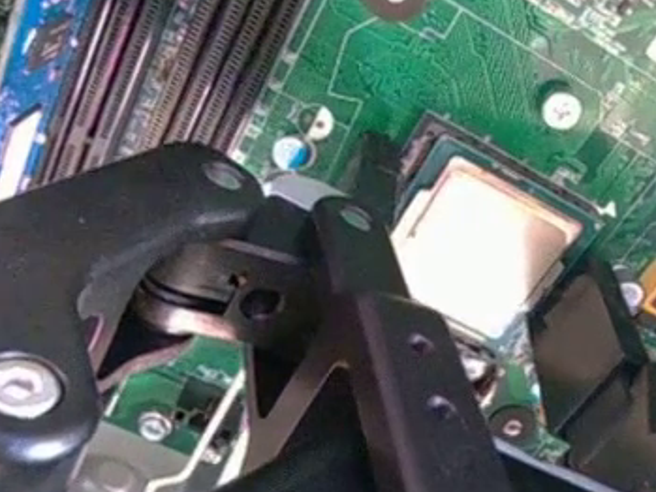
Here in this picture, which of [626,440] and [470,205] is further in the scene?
[470,205]

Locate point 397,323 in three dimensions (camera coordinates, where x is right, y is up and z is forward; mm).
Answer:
(8, -9, 89)

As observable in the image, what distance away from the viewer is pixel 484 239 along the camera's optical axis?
5.84 inches

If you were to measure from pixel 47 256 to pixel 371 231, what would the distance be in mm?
46

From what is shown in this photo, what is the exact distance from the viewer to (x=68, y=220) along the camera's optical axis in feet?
0.293

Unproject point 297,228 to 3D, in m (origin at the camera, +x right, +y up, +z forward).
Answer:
(-0.004, 0.003, 0.113)

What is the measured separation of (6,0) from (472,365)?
4.58 inches

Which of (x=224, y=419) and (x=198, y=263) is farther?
(x=224, y=419)

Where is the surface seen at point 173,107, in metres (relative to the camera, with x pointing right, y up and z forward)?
(-0.029, 0.026, 0.145)

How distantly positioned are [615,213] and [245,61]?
79 millimetres

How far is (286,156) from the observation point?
0.146 meters

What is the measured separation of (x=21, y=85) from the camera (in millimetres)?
121

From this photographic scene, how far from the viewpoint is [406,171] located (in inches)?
5.76

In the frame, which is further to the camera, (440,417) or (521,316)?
(521,316)

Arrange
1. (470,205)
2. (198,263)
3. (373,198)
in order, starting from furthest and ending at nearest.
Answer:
(470,205)
(373,198)
(198,263)

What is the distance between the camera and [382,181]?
0.431 ft

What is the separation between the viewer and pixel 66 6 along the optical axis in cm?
12.3

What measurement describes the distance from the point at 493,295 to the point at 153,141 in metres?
0.074

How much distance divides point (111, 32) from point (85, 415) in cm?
8.8

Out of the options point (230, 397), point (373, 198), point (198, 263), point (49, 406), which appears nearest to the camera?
point (49, 406)

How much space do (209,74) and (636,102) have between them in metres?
0.080

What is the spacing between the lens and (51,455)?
0.214 ft

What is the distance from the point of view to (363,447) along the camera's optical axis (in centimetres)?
7.9
